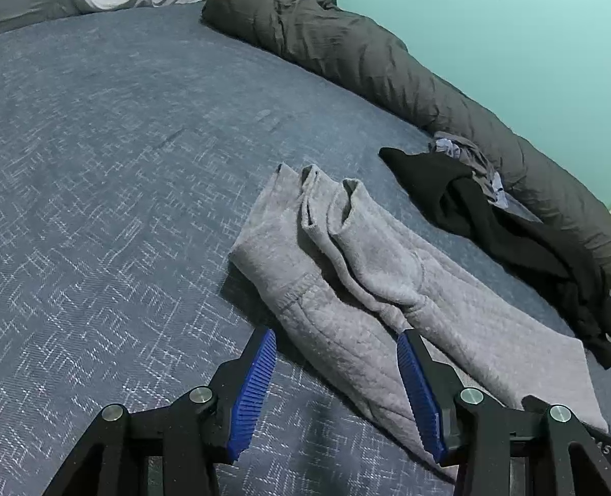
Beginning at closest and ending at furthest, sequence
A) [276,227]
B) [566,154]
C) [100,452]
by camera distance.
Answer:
1. [100,452]
2. [276,227]
3. [566,154]

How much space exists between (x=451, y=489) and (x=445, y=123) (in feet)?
2.44

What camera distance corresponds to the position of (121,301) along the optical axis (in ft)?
0.53

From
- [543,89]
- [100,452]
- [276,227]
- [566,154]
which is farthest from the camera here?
[566,154]

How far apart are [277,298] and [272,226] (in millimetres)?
39

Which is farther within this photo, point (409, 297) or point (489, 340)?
point (489, 340)

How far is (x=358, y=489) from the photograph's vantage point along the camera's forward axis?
0.488ft

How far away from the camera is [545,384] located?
10.00 inches

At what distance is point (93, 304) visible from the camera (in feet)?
0.49

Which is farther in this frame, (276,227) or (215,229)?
(215,229)

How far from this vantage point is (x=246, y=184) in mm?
287

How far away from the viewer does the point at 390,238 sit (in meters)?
0.20

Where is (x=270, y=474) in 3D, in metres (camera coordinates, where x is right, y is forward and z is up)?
(-0.022, 0.137, -0.121)

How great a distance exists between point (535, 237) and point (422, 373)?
0.51 metres

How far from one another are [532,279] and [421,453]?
1.385 ft

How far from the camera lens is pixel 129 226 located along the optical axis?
0.20 meters

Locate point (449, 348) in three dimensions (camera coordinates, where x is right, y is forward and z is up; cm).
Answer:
(10.3, 20.3, -7.3)

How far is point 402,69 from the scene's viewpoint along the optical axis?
63.8 cm

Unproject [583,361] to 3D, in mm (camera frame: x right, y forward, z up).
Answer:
(399, 301, -168)

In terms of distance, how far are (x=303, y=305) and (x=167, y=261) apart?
0.10m

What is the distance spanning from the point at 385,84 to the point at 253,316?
0.65 meters

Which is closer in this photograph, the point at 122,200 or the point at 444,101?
the point at 122,200

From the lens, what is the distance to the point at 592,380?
0.35 m
